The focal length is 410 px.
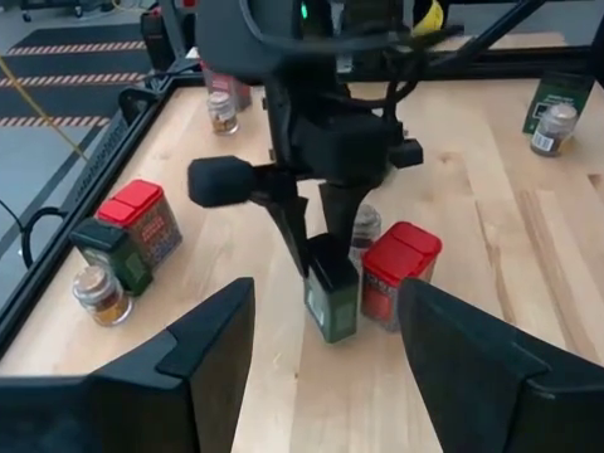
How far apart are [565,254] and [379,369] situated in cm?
24.1

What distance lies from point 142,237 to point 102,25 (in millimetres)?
3890

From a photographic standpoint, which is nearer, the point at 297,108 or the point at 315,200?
the point at 297,108

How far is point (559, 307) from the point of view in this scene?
392 mm

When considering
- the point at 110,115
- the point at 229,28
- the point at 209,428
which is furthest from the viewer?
the point at 110,115

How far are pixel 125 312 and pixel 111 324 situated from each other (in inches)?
0.67

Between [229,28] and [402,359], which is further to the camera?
[402,359]

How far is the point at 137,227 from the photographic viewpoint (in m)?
0.417

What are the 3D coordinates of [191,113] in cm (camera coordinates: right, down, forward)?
(-19.0, -19.4, 69.6)

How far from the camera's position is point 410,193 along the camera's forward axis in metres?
0.519

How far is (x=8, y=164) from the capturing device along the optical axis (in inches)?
84.64

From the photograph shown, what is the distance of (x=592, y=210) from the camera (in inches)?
18.74

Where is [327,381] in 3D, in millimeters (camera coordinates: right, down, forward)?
(22, 137, 358)

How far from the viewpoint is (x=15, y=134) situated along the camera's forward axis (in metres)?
2.366

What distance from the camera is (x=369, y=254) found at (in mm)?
350

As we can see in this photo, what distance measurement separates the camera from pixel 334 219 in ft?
1.136

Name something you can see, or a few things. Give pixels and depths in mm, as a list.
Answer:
- dark green tin (112, 252): 386 mm
- red tin (142, 217): 420 mm
- small round jar (97, 292): 382 mm

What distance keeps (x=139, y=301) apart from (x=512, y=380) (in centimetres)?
42.9
